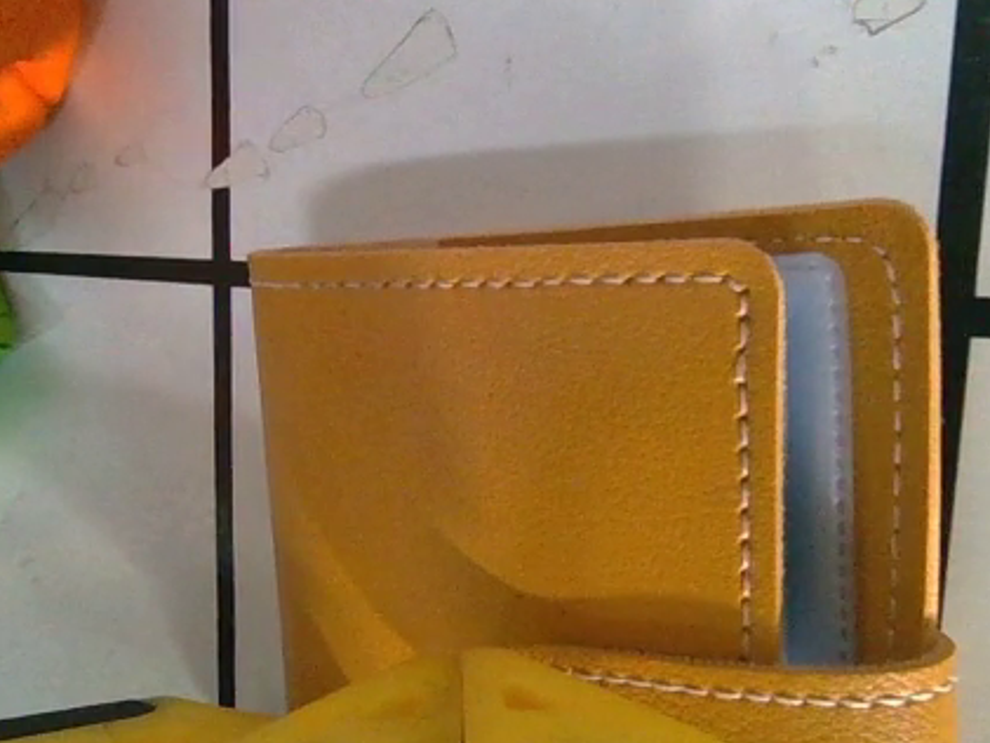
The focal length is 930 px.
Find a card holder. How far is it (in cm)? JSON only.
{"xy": [558, 447], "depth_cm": 9.4}
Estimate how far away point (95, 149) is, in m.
0.16
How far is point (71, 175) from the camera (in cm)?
16.0
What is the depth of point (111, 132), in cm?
15.3
